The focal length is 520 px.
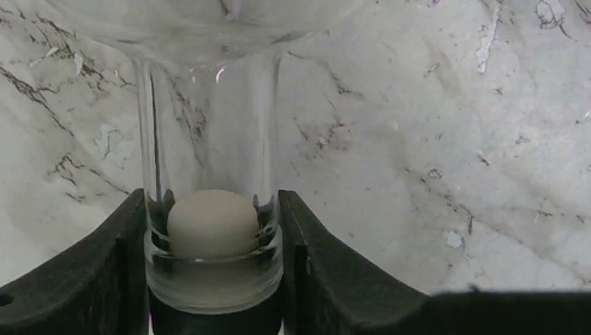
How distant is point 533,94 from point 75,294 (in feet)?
0.46

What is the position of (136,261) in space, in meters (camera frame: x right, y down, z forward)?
(-0.033, 0.020, 0.108)

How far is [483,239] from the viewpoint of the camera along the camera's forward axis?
0.17 metres

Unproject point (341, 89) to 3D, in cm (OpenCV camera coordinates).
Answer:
(1.4, -2.4, 16.2)

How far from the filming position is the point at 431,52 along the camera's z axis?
0.517ft

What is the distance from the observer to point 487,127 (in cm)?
16.4

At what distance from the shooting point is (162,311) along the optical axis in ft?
0.39

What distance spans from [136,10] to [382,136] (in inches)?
3.28

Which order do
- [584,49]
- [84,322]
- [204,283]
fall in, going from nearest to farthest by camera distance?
[84,322] < [204,283] < [584,49]

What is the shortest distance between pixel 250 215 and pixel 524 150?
91mm

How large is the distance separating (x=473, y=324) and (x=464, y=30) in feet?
0.45

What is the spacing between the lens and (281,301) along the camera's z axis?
126 millimetres

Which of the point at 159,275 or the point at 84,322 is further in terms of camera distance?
the point at 159,275

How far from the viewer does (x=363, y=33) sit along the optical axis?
157 millimetres

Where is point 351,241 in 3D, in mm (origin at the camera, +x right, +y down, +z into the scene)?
(18, 24, 176)

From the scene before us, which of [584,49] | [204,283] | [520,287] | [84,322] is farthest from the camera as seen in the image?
[520,287]

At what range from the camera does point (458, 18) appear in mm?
155

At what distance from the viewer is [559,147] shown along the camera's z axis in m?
0.17

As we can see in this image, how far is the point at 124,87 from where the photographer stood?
0.538 feet

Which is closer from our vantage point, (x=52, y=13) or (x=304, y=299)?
(x=304, y=299)

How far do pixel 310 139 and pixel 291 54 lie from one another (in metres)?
0.03

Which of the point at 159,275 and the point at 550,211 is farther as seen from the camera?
the point at 550,211

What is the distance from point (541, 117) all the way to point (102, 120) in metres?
0.14
